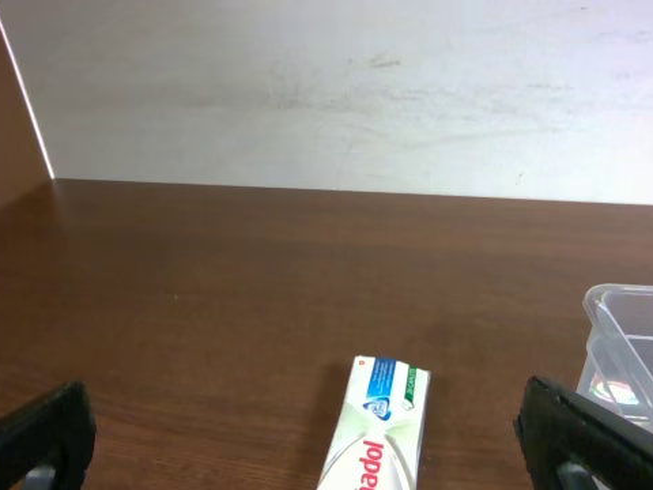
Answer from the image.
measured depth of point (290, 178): 64.5 centimetres
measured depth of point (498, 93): 54.7 centimetres
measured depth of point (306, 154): 62.3 centimetres
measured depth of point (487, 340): 36.3 centimetres
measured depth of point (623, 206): 58.6 centimetres
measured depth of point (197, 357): 34.7 centimetres
